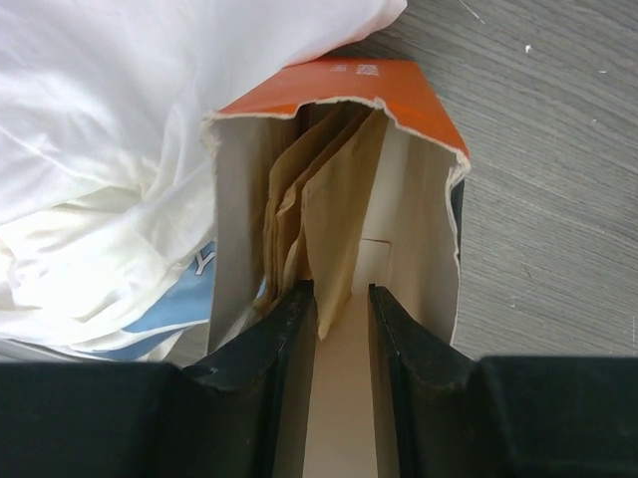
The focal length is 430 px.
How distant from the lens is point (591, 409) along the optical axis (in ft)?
0.100

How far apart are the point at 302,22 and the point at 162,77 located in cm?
6.2

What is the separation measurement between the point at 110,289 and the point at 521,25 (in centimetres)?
21.3

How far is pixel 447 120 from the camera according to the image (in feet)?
0.323

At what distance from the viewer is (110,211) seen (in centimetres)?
17.7

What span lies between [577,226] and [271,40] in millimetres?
182

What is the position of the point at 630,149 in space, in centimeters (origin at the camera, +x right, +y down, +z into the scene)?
(15.3, -4.4, 20.1)

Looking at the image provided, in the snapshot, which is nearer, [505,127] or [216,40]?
[216,40]

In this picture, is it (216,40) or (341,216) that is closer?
(341,216)

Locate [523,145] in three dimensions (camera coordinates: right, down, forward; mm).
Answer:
(101, -46, 207)

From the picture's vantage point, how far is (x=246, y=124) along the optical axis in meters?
0.098

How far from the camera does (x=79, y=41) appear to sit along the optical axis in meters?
0.174

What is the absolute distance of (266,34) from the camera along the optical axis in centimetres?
17.9

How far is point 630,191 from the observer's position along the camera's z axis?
0.211 metres

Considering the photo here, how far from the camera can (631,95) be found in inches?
7.47

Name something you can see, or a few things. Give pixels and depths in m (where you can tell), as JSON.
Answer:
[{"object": "orange box", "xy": [362, 85]}, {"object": "brown coffee filter", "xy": [337, 219], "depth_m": 0.151}]

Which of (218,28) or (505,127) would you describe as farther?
(505,127)

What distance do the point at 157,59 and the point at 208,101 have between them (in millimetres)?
31
